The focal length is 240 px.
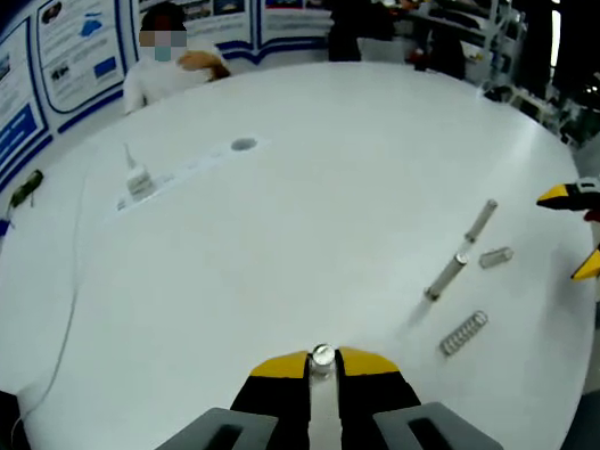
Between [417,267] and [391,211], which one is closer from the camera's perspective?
[417,267]

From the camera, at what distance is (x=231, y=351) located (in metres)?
0.161

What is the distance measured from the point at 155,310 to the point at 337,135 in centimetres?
36.1

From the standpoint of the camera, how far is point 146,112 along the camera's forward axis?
1.946 feet

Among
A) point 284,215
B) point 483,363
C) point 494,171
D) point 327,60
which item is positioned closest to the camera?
point 483,363

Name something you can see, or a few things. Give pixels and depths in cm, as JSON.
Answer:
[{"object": "white bench", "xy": [290, 211], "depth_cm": 26.0}]

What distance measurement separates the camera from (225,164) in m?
0.329

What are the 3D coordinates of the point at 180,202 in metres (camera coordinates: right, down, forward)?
(-0.151, -0.030, 0.278)

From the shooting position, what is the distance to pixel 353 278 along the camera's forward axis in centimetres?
20.3

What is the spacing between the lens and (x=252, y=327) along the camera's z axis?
0.175 meters

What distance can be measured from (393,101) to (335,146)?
33.2 centimetres

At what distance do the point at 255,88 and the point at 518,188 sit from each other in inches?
27.38

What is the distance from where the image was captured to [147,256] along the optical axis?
0.728ft

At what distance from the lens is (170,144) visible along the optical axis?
39.4cm

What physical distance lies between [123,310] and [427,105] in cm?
77.9

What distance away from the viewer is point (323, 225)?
0.808 ft

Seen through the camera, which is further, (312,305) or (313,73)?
(313,73)

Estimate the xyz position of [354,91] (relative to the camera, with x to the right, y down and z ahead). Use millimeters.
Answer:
(144, -372, 587)
